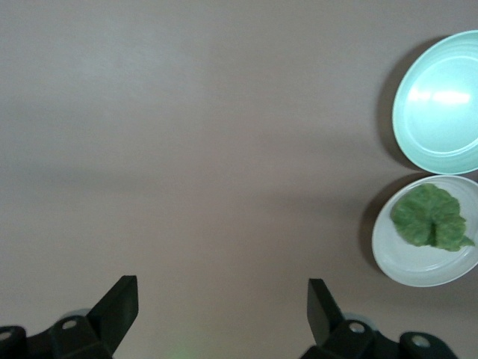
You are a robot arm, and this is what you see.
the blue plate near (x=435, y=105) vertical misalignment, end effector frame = up: 6.0 inches
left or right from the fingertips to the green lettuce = right
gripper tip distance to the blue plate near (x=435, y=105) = 17.0 inches
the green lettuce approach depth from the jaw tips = 11.8 inches
